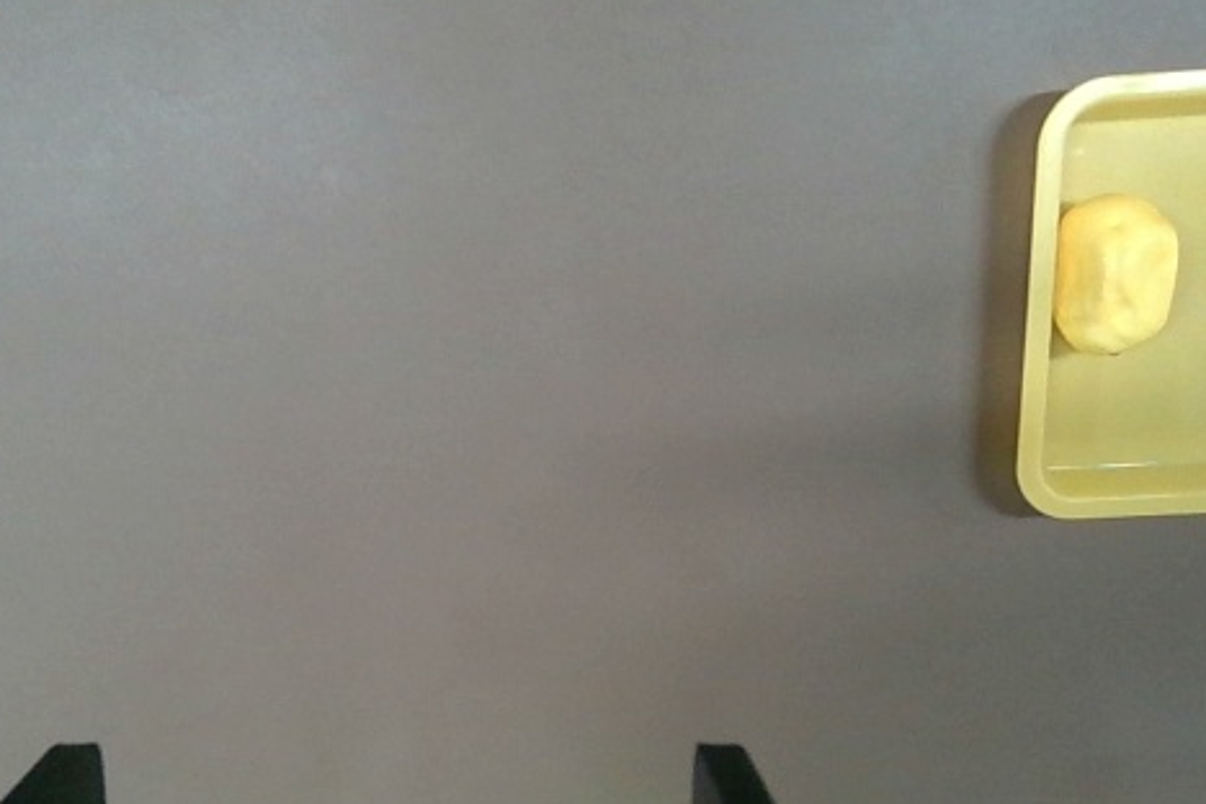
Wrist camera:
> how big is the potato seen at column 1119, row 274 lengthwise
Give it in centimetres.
approximately 9.2 centimetres
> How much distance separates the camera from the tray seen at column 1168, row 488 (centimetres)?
approximately 61.8 centimetres
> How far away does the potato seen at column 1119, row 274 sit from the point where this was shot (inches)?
approximately 22.3 inches
